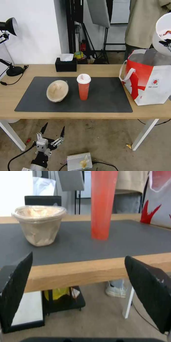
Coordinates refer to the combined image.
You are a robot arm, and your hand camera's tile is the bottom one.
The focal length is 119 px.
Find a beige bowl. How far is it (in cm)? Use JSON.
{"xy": [39, 227], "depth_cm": 27.2}
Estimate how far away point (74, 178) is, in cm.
171.8
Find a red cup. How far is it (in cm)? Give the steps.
Position in the image: (101, 205)
Edge pixels: (91, 205), (112, 205)
Span in pixels = 112 − 91 = 21 px
True span ≈ 6.1 cm
Depth = focal length × true span / span in pixels = 119 × 6.1 / 21 = 34.6 cm
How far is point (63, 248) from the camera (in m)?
0.315
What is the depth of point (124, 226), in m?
0.520
